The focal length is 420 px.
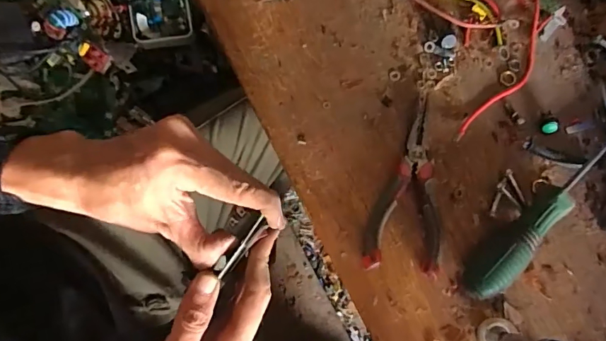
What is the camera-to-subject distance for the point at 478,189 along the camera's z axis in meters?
0.350

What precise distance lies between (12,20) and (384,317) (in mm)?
646

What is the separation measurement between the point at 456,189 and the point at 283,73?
0.184 meters

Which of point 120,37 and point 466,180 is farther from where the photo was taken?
point 120,37

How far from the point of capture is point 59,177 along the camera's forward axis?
0.948 feet

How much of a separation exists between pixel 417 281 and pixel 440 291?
0.77 inches

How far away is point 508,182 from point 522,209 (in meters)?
0.026

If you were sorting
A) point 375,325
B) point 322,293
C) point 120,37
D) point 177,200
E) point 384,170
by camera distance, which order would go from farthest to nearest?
point 322,293 > point 120,37 > point 384,170 > point 375,325 > point 177,200

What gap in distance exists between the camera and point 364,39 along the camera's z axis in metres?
0.393

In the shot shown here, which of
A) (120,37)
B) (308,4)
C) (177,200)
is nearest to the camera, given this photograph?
(177,200)

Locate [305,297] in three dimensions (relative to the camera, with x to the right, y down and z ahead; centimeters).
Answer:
(0.7, 30.6, 100.3)

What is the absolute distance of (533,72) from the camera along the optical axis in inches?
14.91

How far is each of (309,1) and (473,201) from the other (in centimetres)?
24.0

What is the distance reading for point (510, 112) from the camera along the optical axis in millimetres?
365

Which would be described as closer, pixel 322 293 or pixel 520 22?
pixel 520 22

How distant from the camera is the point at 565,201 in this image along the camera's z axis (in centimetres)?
31.8

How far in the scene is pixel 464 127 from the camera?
36.3cm

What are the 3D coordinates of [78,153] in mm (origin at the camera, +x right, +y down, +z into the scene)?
(-151, -11, 294)

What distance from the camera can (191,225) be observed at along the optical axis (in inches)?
11.33

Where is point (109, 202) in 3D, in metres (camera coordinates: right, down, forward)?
(-0.127, 0.021, 0.284)

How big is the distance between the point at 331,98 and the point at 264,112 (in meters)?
0.061

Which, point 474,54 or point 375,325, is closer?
point 375,325

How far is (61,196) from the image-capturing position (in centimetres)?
29.1
